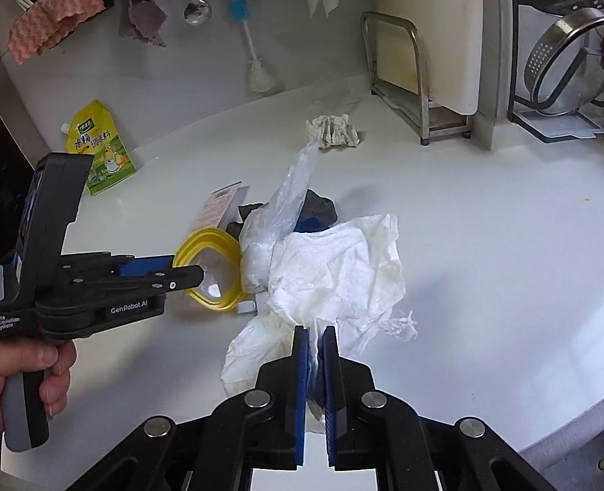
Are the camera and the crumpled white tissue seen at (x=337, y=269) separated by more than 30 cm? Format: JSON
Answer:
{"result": false}
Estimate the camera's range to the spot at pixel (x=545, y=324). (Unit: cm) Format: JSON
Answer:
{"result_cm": 19.7}
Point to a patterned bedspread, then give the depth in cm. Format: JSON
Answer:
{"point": null, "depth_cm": null}
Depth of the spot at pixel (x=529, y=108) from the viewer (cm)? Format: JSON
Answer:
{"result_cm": 31.1}
